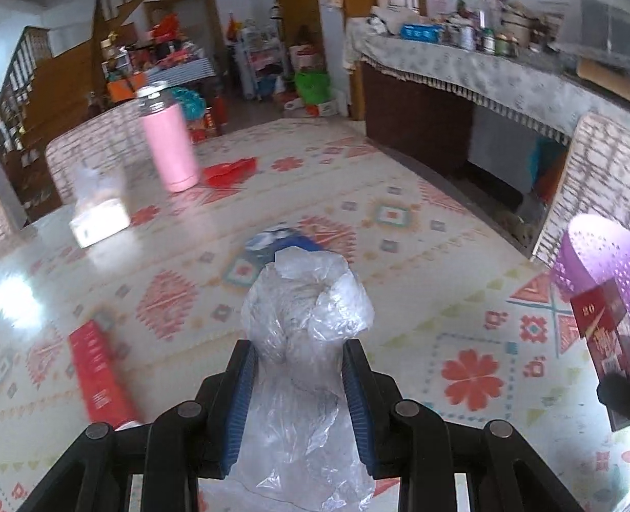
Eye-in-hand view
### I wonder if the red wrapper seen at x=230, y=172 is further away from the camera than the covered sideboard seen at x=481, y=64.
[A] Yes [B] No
[B] No

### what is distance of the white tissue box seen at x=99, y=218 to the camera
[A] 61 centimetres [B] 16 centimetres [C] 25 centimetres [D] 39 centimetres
[D] 39 centimetres

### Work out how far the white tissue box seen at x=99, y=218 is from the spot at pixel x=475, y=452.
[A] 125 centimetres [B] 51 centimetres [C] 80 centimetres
[B] 51 centimetres

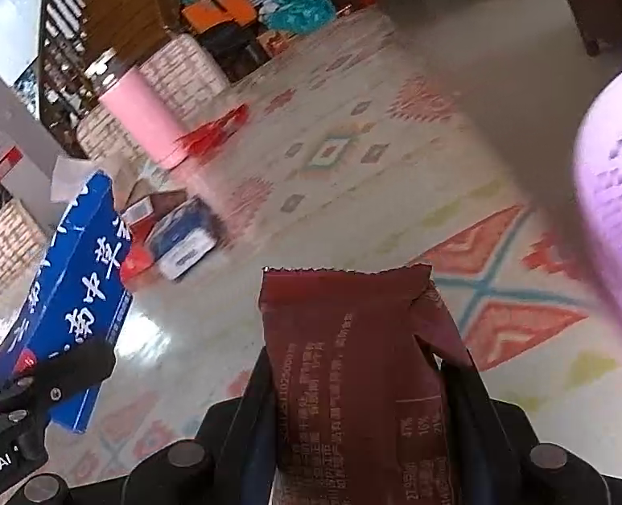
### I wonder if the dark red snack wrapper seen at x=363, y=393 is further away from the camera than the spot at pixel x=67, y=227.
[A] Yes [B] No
[B] No

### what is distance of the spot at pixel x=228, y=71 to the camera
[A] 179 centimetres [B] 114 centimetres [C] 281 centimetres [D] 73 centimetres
[C] 281 centimetres

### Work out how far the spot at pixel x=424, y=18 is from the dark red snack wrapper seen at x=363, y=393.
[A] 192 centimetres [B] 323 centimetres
[B] 323 centimetres

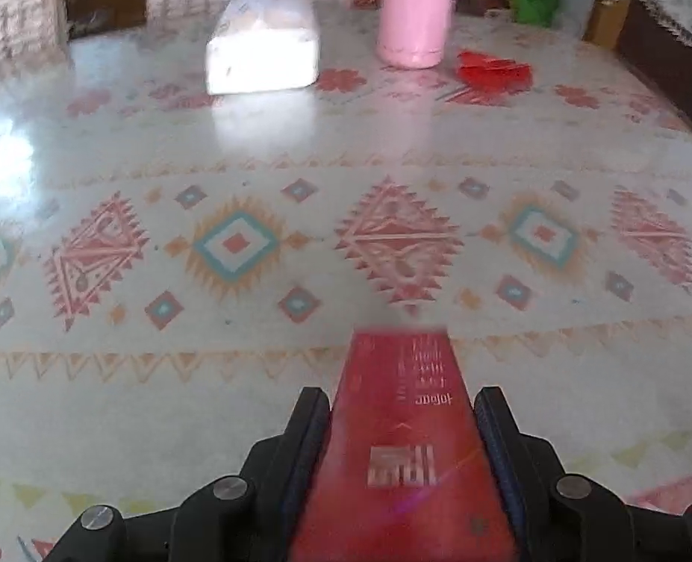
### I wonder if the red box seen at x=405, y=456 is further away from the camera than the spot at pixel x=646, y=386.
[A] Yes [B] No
[B] No

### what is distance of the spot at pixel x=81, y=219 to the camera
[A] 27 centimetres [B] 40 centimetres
[A] 27 centimetres

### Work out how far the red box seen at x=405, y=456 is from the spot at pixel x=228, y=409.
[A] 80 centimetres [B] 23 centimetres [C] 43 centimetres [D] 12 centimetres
[D] 12 centimetres

